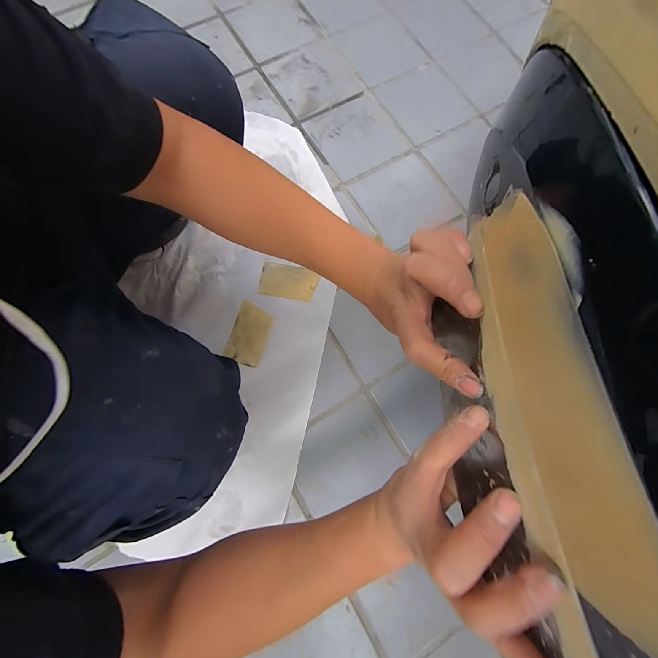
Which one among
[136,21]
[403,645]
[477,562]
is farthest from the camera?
[403,645]

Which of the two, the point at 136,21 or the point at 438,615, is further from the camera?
the point at 438,615

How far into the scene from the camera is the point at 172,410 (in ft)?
0.663

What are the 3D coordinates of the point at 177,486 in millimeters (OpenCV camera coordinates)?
(-112, 116, 213)

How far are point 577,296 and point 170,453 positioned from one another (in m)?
0.239

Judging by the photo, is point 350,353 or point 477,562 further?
point 350,353

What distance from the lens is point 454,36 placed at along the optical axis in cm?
79.6

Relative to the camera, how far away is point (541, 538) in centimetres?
13.6

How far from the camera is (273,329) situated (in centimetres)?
59.6

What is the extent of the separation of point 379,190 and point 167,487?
68.3cm

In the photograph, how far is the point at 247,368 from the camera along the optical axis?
580 mm

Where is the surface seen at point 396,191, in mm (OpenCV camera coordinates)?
(158, -320, 673)

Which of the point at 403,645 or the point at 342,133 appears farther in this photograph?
the point at 342,133

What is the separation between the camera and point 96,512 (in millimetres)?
201

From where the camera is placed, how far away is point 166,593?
0.254 metres

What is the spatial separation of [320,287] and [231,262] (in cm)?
19.8

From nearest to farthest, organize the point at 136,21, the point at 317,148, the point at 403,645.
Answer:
the point at 136,21, the point at 403,645, the point at 317,148

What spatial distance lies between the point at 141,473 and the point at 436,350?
0.215m

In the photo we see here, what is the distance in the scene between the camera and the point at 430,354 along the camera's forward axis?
0.190 meters

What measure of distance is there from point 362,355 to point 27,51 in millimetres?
550

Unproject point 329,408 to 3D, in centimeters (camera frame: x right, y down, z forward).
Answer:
(0.0, 15.7, 57.0)

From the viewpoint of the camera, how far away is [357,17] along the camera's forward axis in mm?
786

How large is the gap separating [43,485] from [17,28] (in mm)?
281
